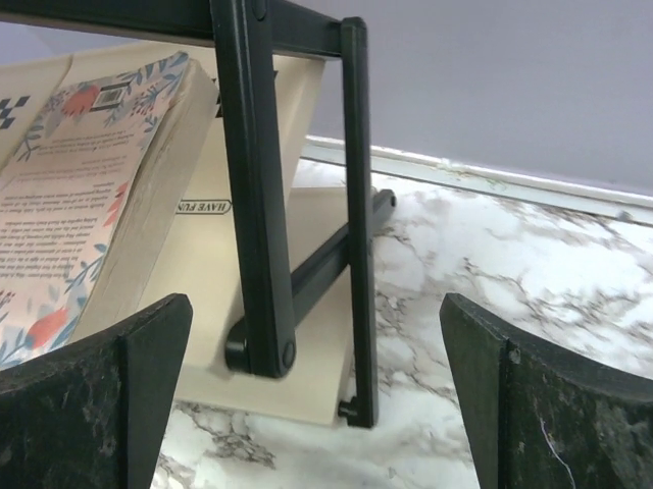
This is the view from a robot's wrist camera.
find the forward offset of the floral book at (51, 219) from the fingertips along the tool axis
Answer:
About 0.084 m along the axis.
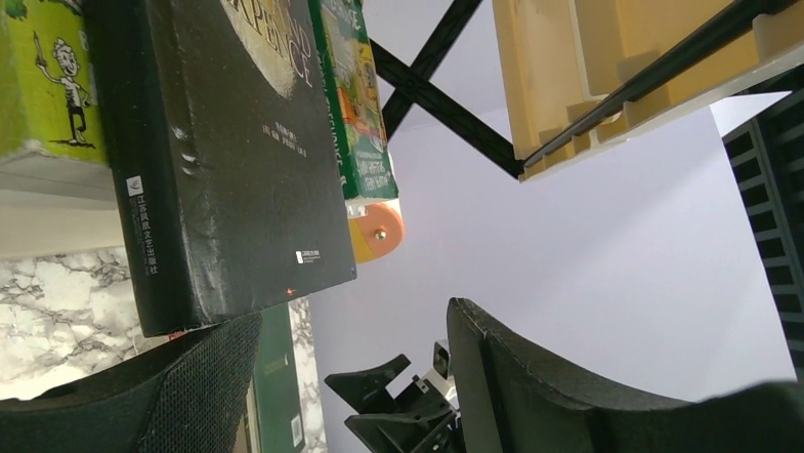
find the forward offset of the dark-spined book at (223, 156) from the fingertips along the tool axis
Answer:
About 0.017 m along the axis.
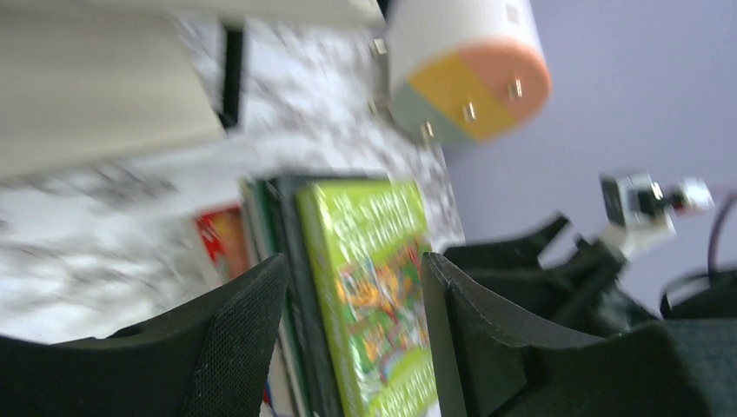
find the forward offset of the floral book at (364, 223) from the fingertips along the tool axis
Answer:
About 0.111 m along the axis.
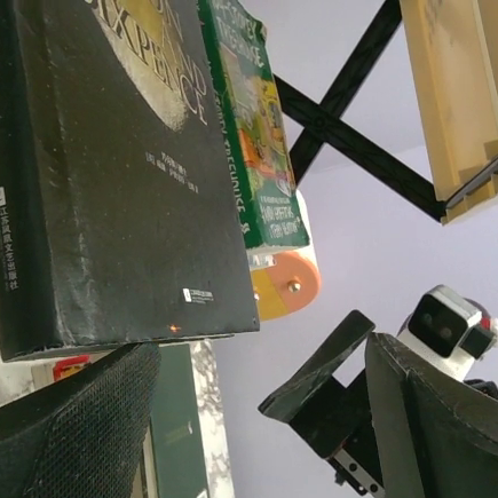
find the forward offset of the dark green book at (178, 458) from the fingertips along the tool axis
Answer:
About 0.107 m along the axis.
